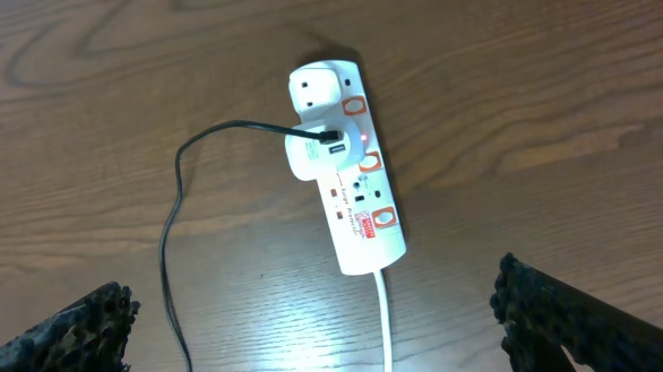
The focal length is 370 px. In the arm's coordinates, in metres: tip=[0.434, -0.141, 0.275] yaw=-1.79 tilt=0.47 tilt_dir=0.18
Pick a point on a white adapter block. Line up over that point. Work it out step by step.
White adapter block: pixel (347, 169)
Where the gripper would land: (351, 204)
Error right in the image ≈ -0.004 m
Error up in the image ≈ 0.033 m
Image right, in the arm's axes = (cos(yaw), sin(yaw)) = (cos(-1.79), sin(-1.79)) = (-0.217, -0.976)
Image up, in the arm's axes = (-sin(yaw), cos(yaw)) = (0.976, -0.217)
Move = error right × image right + error up × image up = -0.004 × (-0.217, -0.976) + 0.033 × (0.976, -0.217) = (0.033, -0.003) m
Target = tip + move = (0.434, -0.141) + (0.033, -0.003) = (0.467, -0.144) m
Distance to move = √(0.033² + (-0.003)²) = 0.033 m
Lined up before moving (within 0.02 m)? 0.033 ≥ 0.02, so no
